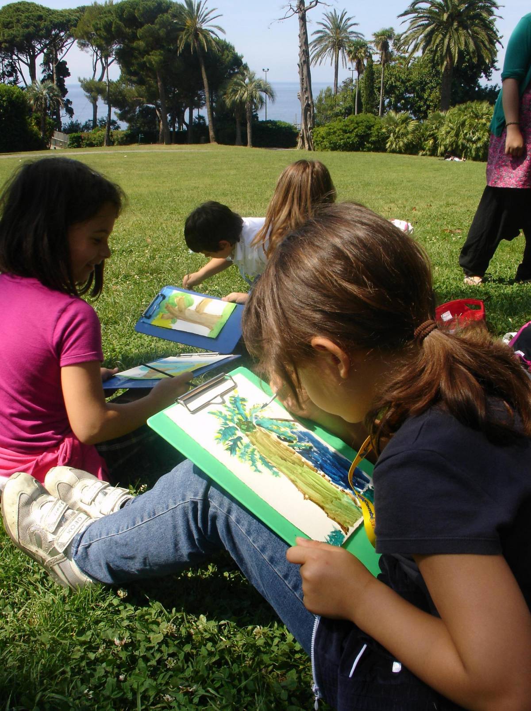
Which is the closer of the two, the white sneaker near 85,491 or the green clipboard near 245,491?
The green clipboard
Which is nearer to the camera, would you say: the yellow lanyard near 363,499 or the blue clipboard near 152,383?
The yellow lanyard
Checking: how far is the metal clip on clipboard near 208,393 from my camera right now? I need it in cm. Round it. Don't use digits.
One hundred eight centimetres
